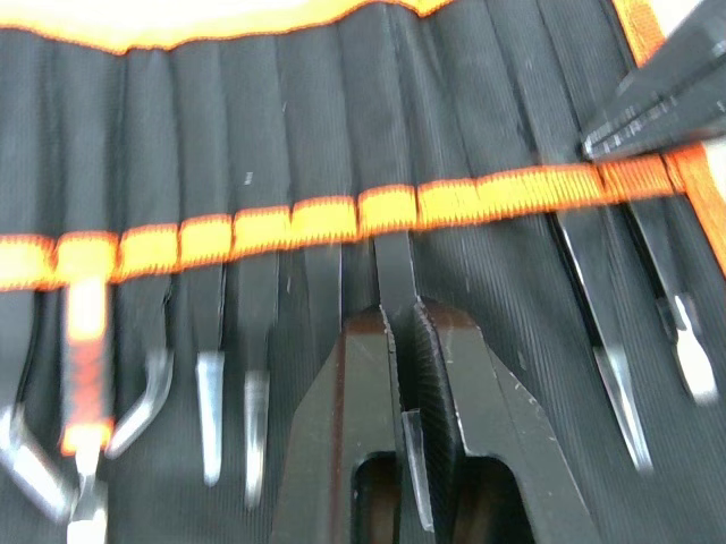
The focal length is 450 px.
In terms of depth, which comes first from the camera: the point at <456, 435> or the point at <504, 47>?
A. the point at <504, 47>
B. the point at <456, 435>
B. the point at <456, 435>
What's the as-the-crow-flies distance from the point at <133, 402> to the point at <244, 86>?
A. 16 centimetres
B. 9 centimetres
B. 9 centimetres
I need to know if the point at <259, 413> is closer than 7 centimetres to the camera.
A. No
B. Yes
A. No
Please report the distance between the lens and the point at <222, 109>.
A. 26 centimetres
B. 12 centimetres
C. 56 centimetres
D. 121 centimetres
B. 12 centimetres
From the camera, how far is the point at <244, 86>?
A. 24 centimetres
B. 12 centimetres
C. 6 centimetres
D. 46 centimetres
B. 12 centimetres
distance camera the point at <294, 230>
A. 21 centimetres
B. 11 centimetres
B. 11 centimetres
